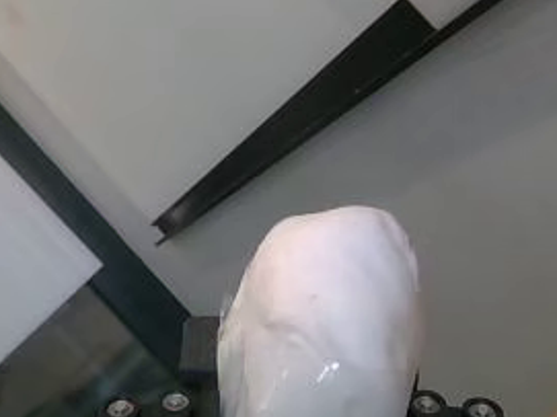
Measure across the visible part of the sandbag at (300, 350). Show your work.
True size ≈ 3.6 cm
Edges: (219, 348), (418, 355)
Size in the image = √((418 − 219)² + (355 − 348)²) = 199 px
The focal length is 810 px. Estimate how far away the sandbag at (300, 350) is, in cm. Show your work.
Depth = focal length × true size ÷ size in the image = 810 × 3.6 ÷ 199 = 14.7 cm
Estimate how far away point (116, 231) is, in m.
2.40
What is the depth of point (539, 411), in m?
1.16
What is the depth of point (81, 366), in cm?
235.8
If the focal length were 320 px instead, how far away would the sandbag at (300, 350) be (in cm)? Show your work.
Depth = focal length × true size ÷ size in the image = 320 × 3.6 ÷ 199 = 5.8 cm
